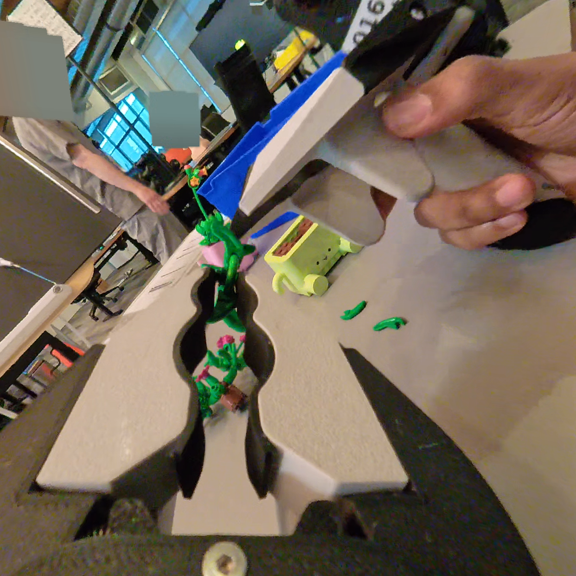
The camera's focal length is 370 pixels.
Question: depth of the lime-green Lego pot at (309, 256)
A rough figure will do.
Answer: 32 cm

Question: If I'm looking through this camera, how far away is the green Lego plant stem at (217, 231)? A rough figure will do.
Answer: 15 cm

Question: For this image, determine the depth of the spot at pixel (531, 149). A rough figure will do.
Answer: 20 cm

Question: So how far away from us is the grey table at (461, 348) in this picture? A rough figure will do.
Answer: 20 cm

Question: Next, the distance between the spot at pixel (531, 149) and the lime-green Lego pot at (309, 256). A rough figure will do.
Answer: 16 cm

Question: So how far away from us is the spot at pixel (40, 545) in this picture? A rough figure will do.
Answer: 5 cm

